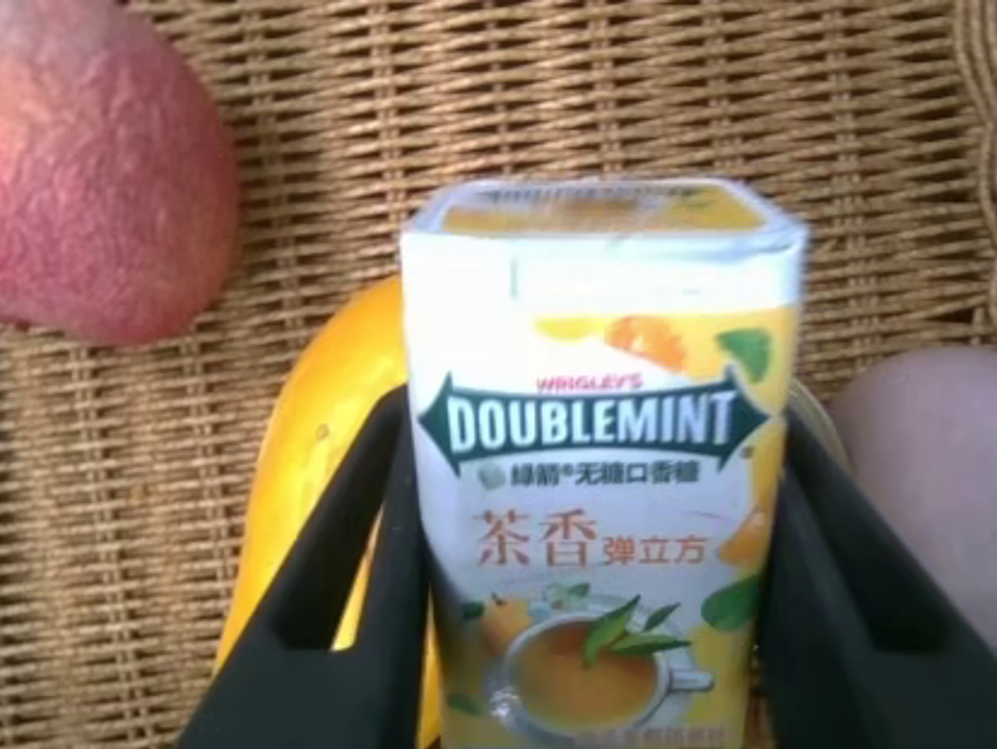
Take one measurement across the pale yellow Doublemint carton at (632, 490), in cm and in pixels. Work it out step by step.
Actual size ≈ 4.5 cm
Edges: (420, 490), (774, 490)
Apparent size = 774 - 420 = 354 px
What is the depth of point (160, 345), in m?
0.201
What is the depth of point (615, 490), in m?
0.098
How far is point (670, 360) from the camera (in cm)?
9.2
